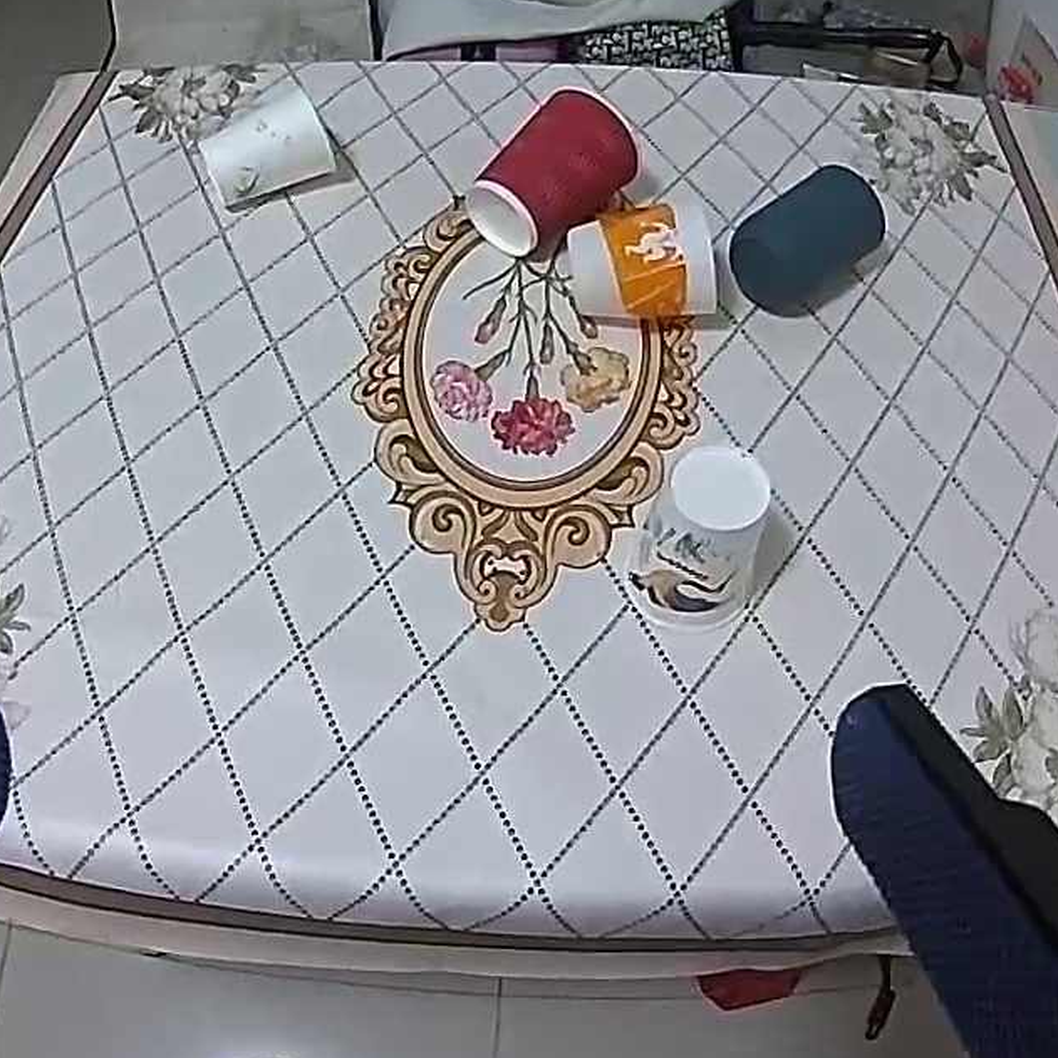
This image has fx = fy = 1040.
Please say whether the white cup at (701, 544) is too wide for gripper fingers that open to 3 centimetres. Format: JSON -> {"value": true}
Should the white cup go left or right if it is to be horizontally centred in this photo? Format: JSON -> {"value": "left"}
